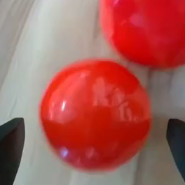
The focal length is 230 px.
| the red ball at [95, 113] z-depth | 97 millimetres. |
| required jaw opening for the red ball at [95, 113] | 53 millimetres. |
